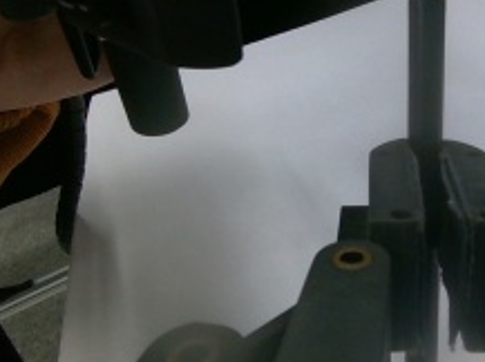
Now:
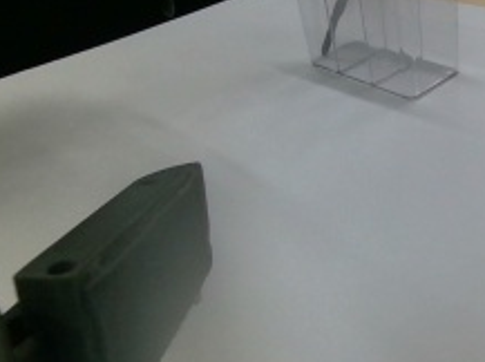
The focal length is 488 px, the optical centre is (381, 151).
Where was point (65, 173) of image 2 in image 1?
[248, 220]
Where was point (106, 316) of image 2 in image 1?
on the gripper
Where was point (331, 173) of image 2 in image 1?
out of view
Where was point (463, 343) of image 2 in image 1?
out of view
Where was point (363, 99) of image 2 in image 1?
out of view
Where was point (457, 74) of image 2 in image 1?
out of view
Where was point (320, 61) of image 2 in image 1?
out of view
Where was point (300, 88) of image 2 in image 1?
out of view
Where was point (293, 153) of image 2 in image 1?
out of view
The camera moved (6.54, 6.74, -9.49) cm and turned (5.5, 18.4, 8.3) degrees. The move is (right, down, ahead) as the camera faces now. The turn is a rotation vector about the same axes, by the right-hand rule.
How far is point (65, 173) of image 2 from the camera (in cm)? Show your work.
Match in image 1: (248, 220)
Lens distortion: small
With the camera's turn undone = (248, 220) rotated by (-5.5, -18.4, -8.3) degrees = (69, 318)
Shift in y = 318 - 173 = 145 px
Pixels from centre = 318 - 151 = 167 px
Depth = (focal length × move down - pixels from centre × move ahead) / shift = (488 × 6.74 - 167 × (-9.49)) / 145 = (3289.12 - (-1584.83)) / 145 = 4873.95 / 145 = 33.6 cm
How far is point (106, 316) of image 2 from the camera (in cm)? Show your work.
Match in image 1: it moves with the camera, so can't triangulate
Depth by eye ≈ 5.9 cm
